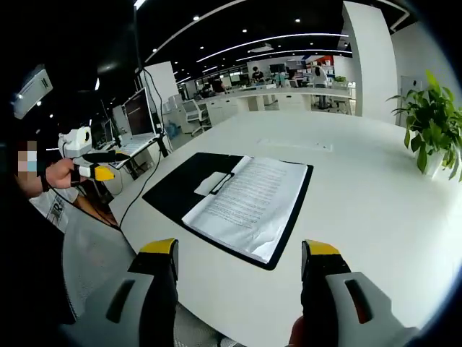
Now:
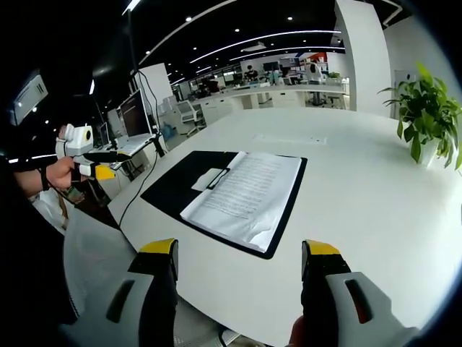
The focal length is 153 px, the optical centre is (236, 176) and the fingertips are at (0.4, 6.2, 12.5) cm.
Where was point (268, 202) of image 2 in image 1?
[272, 211]
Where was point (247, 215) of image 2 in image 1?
[251, 224]
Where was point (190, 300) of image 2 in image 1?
[191, 308]
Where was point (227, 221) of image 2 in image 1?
[230, 229]
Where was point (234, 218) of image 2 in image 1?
[237, 227]
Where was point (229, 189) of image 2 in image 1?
[233, 195]
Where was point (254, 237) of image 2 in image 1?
[257, 248]
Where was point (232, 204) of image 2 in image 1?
[235, 211]
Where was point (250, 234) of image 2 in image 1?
[253, 245]
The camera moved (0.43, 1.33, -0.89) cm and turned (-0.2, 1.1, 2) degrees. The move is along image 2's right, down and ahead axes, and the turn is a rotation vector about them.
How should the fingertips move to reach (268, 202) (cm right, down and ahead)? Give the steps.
In image 1: (272, 211)
Lens distortion: small
Corrected for the turn = (272, 211) rotated by (0.2, -1.1, -2) degrees = (270, 209)
Disparity in y = 209 − 202 = 7 px, too small to triangulate
Depth ≈ 31.2 cm
Right of the camera = (x − centre x) × depth ÷ focal length = (268 − 236) × 31.2 ÷ 153 = 6.5 cm
Down from the camera = (y − centre y) × depth ÷ focal length = (202 − 176) × 31.2 ÷ 153 = 5.3 cm
From the fingertips = (right, down, depth) − fingertips = (6.5, 5.3, 31.2) − (0.4, 6.2, 12.5) = (6.1, -0.9, 18.7) cm
If I closed now, would that point be between the fingertips? no
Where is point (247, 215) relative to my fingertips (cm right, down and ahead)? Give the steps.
In image 1: (251, 224)
Lens distortion: small
Corrected for the turn = (251, 224) rotated by (0.2, -1.1, -2) degrees = (250, 223)
Disparity in y = 223 − 215 = 8 px, too small to triangulate
Depth ≈ 29.2 cm
Right of the camera = (x − centre x) × depth ÷ focal length = (247 − 236) × 29.2 ÷ 153 = 2.1 cm
Down from the camera = (y − centre y) × depth ÷ focal length = (215 − 176) × 29.2 ÷ 153 = 7.4 cm
From the fingertips = (right, down, depth) − fingertips = (2.1, 7.4, 29.2) − (0.4, 6.2, 12.5) = (1.7, 1.2, 16.7) cm
If I closed now, would that point be between the fingertips? no
